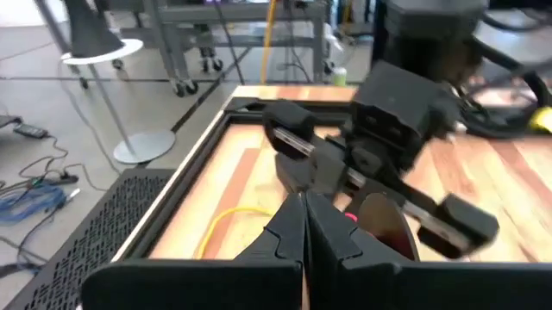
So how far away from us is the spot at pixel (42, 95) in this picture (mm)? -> 2654 millimeters.
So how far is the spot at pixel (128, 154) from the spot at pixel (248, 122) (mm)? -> 1513 millimeters.
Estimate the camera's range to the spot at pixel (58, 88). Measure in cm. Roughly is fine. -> 277 centimeters.
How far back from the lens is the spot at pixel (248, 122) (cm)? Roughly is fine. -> 55 centimeters.
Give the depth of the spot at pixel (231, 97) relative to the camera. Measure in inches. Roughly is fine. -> 24 inches.
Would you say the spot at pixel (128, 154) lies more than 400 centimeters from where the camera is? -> No.
